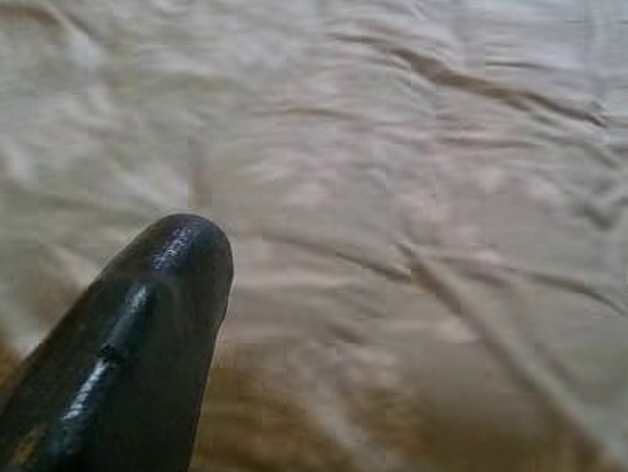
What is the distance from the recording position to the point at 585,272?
11.11 inches

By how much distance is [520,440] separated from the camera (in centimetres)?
23.7

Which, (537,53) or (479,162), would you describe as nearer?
(479,162)

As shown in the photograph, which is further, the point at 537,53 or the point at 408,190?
the point at 537,53

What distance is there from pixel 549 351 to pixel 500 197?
0.310ft

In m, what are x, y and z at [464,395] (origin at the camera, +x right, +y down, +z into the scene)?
(0.060, 0.064, 0.247)

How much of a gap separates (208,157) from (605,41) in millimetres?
313

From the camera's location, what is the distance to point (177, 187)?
327 millimetres

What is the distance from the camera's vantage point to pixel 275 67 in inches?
16.14

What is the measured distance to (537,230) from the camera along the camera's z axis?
0.302m

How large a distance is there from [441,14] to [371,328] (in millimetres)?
302

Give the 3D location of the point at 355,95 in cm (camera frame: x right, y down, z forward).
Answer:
(2.5, -8.8, 38.7)

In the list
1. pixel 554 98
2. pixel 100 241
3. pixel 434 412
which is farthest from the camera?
pixel 554 98

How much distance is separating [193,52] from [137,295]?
37.7 cm

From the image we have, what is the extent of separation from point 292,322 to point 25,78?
24.9cm

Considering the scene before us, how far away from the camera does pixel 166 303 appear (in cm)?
7.8

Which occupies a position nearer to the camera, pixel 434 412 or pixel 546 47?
pixel 434 412

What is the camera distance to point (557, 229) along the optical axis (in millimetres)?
303

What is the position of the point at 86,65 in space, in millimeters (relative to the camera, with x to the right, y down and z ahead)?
(-144, -108, 410)

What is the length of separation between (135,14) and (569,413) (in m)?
0.391

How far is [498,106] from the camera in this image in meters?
0.381

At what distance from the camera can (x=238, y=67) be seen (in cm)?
40.9

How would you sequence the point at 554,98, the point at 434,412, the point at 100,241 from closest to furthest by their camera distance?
1. the point at 434,412
2. the point at 100,241
3. the point at 554,98
